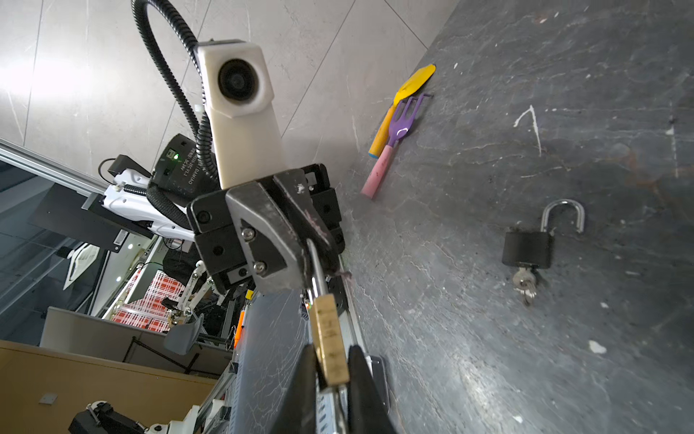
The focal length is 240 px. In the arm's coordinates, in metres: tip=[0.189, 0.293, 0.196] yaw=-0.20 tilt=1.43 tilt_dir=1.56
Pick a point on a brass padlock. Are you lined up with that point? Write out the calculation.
Brass padlock: pixel (329, 340)
Where the gripper would land, going straight down: (541, 427)
Error right in the image ~ 0.017 m, after correcting for the viewing angle (in raw pixels, the point is left of the landing spot)
Error up in the image ~ -0.004 m
Image right, in the arm's axes = (cos(yaw), sin(yaw)) = (cos(-0.20), sin(-0.20)) = (0.980, -0.199)
Image up, in the arm's axes = (-sin(yaw), cos(yaw)) = (0.199, 0.980)
Move = error right * image right + error up * image up = 0.017 * (0.980, -0.199) + (-0.004) * (0.199, 0.980) = (0.016, -0.007) m
Goal = tip + move = (0.189, 0.293) + (0.016, -0.007) = (0.205, 0.286) m
Length of the move = sqrt(0.016**2 + (-0.007)**2) = 0.017 m
Lined up (within 0.02 m)? 0.017 < 0.02, so yes
